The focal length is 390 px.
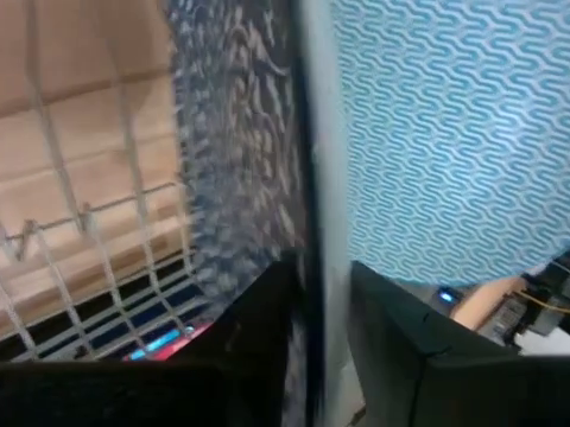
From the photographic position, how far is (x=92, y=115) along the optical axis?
0.213 metres

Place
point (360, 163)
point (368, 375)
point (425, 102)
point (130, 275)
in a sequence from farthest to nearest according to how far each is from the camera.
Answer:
point (130, 275), point (360, 163), point (425, 102), point (368, 375)

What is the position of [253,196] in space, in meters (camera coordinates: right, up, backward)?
(-0.010, 0.005, -0.122)

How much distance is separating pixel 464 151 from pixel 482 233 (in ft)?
0.151

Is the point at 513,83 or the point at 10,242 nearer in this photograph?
the point at 513,83

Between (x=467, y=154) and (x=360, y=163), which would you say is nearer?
(x=467, y=154)

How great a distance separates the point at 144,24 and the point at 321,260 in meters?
0.185

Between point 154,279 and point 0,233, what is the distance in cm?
10.6

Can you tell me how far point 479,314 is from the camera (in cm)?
268.7

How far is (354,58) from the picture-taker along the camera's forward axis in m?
0.196

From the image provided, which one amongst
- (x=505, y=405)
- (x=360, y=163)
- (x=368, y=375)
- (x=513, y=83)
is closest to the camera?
(x=505, y=405)

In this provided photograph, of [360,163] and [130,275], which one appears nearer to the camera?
[360,163]

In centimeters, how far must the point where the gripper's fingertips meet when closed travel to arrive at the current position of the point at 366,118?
12.5

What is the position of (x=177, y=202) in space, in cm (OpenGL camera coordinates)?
(-7.8, 0.8, -28.2)

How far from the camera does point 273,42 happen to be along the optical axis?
0.307ft

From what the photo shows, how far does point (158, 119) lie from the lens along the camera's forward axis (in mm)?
240

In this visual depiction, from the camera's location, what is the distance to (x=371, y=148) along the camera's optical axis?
0.706 feet

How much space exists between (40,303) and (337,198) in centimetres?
24.1

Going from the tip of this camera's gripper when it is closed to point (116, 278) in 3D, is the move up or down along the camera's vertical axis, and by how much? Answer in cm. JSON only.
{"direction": "down", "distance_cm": 2.9}

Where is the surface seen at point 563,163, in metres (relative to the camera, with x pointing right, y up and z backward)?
(0.124, 0.023, -0.170)

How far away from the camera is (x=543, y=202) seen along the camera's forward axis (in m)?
0.181

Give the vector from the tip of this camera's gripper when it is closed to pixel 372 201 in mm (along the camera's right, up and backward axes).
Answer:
(40, 25, -119)

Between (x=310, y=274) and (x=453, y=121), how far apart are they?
0.137 metres

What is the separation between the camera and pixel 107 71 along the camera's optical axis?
207 millimetres

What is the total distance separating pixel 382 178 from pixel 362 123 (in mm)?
33

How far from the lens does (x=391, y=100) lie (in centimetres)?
19.8

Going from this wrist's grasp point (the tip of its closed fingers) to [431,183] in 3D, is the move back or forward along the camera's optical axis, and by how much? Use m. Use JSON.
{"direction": "forward", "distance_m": 0.099}
